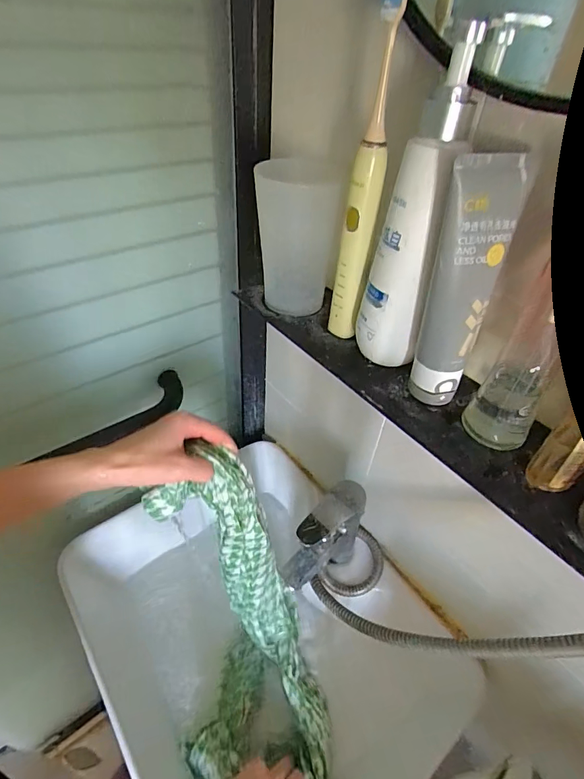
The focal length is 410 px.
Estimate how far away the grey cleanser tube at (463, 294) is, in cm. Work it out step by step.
Opposite edges: (498, 151), (444, 404)
Real span ≈ 17.6 cm
Span in pixels = sqrt((498 - 444)^2 + (404 - 151)^2) = 259 px
Depth = focal length * real span / span in pixels = 410 * 17.6 / 259 = 27.9 cm
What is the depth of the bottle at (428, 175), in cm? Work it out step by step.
Opposite edges: (469, 27), (377, 365)
Real span ≈ 23.5 cm
Span in pixels = sqrt((469 - 377)^2 + (365 - 27)^2) = 350 px
Depth = focal length * real span / span in pixels = 410 * 23.5 / 350 = 27.5 cm
